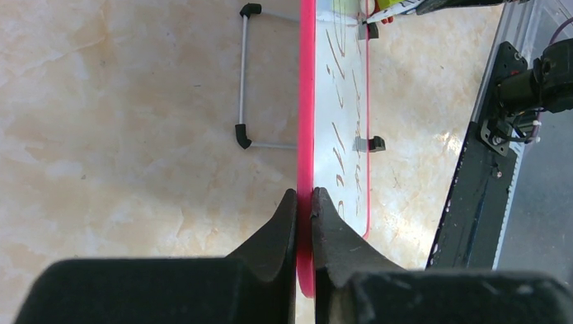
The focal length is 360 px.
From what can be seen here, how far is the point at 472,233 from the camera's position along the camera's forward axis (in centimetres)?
50.4

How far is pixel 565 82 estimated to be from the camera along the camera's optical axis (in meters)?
0.439

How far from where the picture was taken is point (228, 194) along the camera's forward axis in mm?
358

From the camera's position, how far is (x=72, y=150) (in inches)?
11.99

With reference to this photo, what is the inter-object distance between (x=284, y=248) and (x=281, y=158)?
30.2 centimetres

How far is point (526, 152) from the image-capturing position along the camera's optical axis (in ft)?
1.908

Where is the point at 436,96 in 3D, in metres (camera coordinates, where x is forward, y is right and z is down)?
(0.504, 0.219, -0.095)

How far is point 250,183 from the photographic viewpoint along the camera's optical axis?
1.212 feet

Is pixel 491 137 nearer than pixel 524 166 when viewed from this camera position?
Yes

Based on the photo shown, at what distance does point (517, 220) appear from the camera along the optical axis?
551 millimetres

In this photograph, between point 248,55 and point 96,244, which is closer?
point 96,244

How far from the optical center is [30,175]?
291mm

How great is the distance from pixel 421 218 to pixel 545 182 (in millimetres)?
304

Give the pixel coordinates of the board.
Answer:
[339,160]

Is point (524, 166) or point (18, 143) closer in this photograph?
point (18, 143)

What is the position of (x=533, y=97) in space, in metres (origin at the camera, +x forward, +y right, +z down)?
(0.502, 0.366, -0.095)

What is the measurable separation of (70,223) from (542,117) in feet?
2.379

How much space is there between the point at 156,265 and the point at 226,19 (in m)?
0.378
